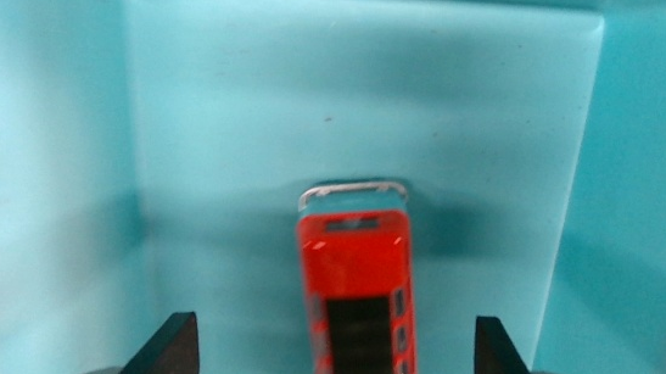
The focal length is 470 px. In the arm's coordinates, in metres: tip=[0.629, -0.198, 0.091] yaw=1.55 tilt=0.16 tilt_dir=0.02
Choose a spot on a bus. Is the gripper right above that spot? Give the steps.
Bus: at (358, 325)
Going straight down, the gripper lands at: (344, 283)
Gap right in the image ≈ 0.005 m
Gap up in the image ≈ -0.020 m
Image right, in the arm's axes = (cos(yaw), sin(yaw)) = (cos(1.55), sin(1.55)) = (0.021, 1.000)
Image up, in the arm's axes = (-sin(yaw), cos(yaw)) = (-1.000, 0.021)
Move = gap right · image right + gap up · image up = 0.005 · (0.021, 1.000) + (-0.020) · (-1.000, 0.021) = (0.020, 0.005) m
Target = tip + move = (0.629, -0.198) + (0.020, 0.005) = (0.649, -0.193) m
Length of the move = √(0.020² + 0.005²) = 0.021 m
Lined up (within 0.02 m)? 0.021 ≥ 0.02, so no
